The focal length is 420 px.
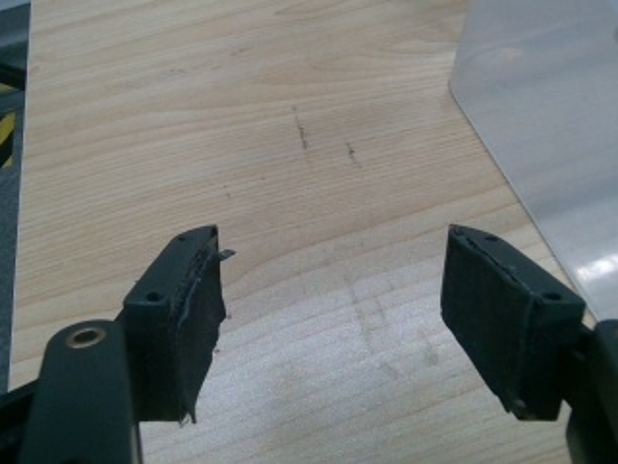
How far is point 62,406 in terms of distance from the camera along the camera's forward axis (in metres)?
0.05

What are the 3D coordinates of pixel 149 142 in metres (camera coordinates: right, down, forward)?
(-0.086, -0.048, 0.221)

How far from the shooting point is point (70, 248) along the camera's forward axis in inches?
7.66

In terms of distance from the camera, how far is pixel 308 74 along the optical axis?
23.5 cm

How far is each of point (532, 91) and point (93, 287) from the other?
0.652 feet

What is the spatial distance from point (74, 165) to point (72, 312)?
83 millimetres

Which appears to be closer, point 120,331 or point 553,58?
point 120,331

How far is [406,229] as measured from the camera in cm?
18.7

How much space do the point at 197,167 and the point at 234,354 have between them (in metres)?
0.10

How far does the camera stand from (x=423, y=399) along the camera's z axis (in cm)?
15.5

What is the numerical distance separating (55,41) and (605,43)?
0.30 meters

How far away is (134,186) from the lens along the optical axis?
20.8cm

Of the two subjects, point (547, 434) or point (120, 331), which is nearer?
point (120, 331)

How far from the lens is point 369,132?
213mm

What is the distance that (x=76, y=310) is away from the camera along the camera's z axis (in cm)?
18.0

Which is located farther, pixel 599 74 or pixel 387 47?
pixel 387 47

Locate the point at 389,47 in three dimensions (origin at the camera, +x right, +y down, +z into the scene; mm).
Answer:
(45, -105, 240)

